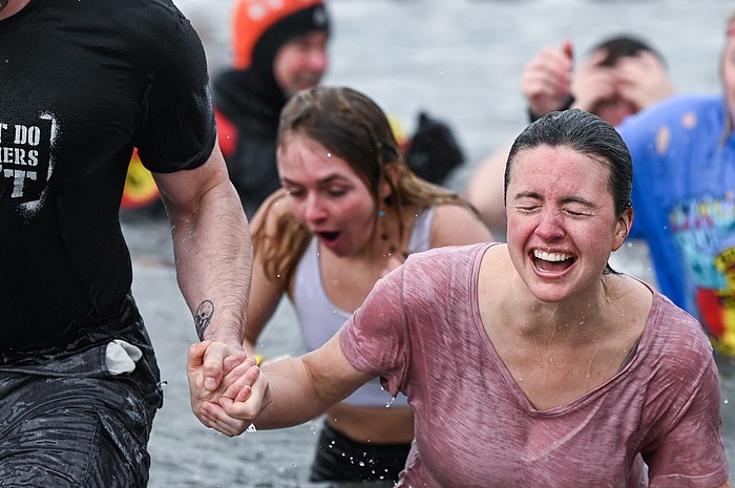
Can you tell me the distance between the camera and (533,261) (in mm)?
6460

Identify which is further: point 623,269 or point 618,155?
point 623,269

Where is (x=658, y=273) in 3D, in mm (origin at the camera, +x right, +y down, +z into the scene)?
(1097, 111, 12510)

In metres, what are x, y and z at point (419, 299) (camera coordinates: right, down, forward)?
(0.11, 0.11, 6.82)

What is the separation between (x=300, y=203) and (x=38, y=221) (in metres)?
2.52

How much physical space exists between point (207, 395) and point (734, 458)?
463 cm

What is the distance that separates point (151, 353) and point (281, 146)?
6.20 feet

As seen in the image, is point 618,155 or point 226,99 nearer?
point 618,155

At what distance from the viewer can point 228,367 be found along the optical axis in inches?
258

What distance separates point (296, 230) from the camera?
9.83m

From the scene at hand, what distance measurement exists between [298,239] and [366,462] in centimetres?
73

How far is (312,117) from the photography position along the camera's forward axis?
913 centimetres

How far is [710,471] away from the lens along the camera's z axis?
21.8ft

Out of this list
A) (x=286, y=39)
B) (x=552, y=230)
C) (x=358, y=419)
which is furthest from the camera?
(x=286, y=39)

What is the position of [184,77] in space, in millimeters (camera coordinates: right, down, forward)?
(-382, -348, 6946)

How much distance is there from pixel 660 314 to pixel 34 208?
4.22ft

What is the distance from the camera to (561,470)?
6698 millimetres

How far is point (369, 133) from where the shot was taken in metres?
9.20

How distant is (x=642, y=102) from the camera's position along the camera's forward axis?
45.1 ft

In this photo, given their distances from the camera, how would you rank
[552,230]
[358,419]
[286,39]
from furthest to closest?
[286,39] → [358,419] → [552,230]

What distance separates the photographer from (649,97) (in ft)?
45.2

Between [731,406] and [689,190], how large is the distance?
2.60ft
